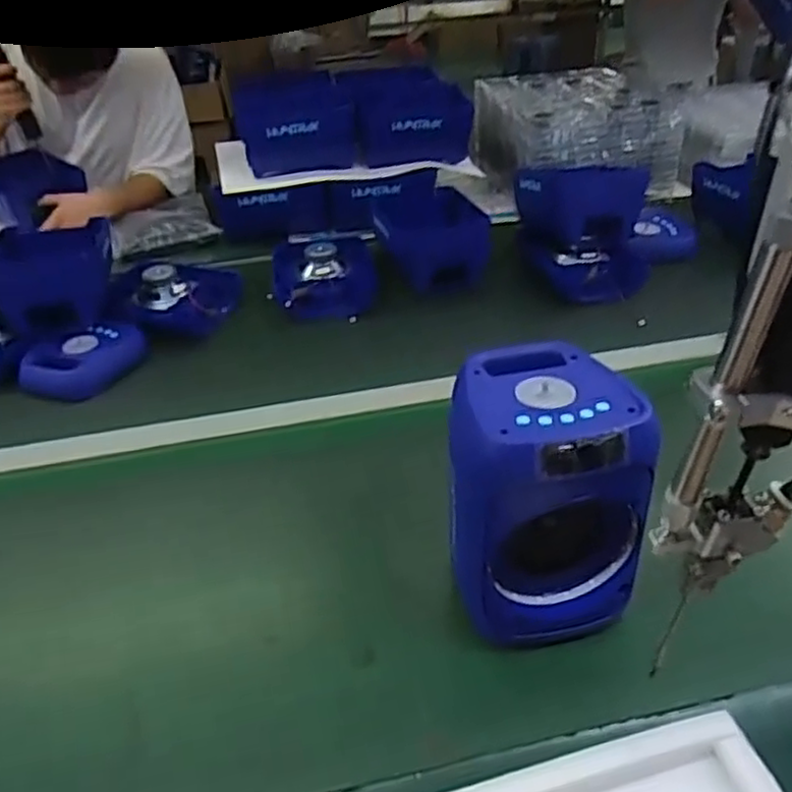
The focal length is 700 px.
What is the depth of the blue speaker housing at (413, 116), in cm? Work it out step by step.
Endpoints: (335, 75), (467, 155)
Real size ≈ 34.3 cm
Apparent size = √((467 - 335)² + (155 - 75)²) = 154 px
Depth = focal length × real size / apparent size = 700 × 34.3 / 154 = 155.9 cm
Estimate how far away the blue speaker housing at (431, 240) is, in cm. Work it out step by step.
Endpoints: (374, 232), (490, 232)
Real size ≈ 22.0 cm
Apparent size = 490 - 374 = 116 px
Depth = focal length × real size / apparent size = 700 × 22.0 / 116 = 132.8 cm
